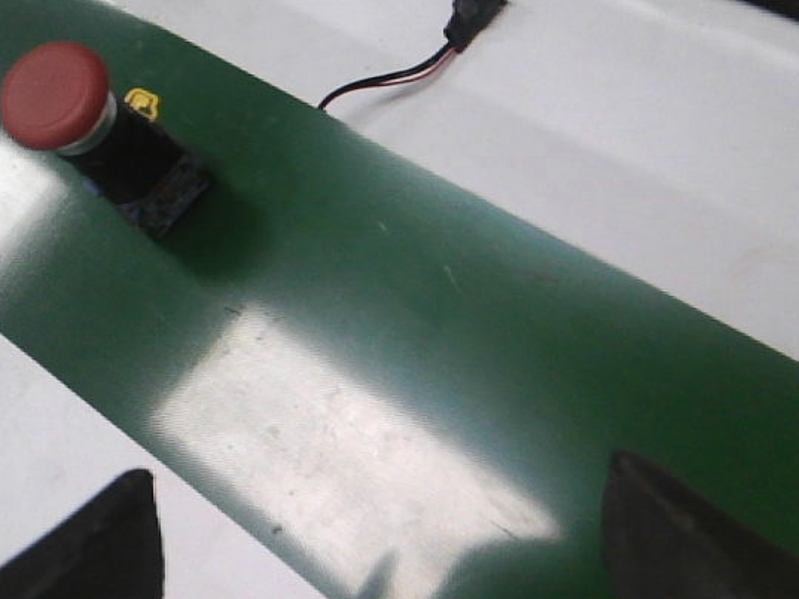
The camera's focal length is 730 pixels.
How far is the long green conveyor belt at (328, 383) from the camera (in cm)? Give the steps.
Actual size ≈ 14.4 cm
Edges: (250, 531), (436, 179)
Size in pixels = √((436 − 250)² + (531 − 179)²) = 398 px
Depth = focal length × actual size ÷ size in pixels = 730 × 14.4 ÷ 398 = 26.4 cm
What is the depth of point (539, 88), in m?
0.360
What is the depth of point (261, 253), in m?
0.282
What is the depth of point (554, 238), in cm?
26.0
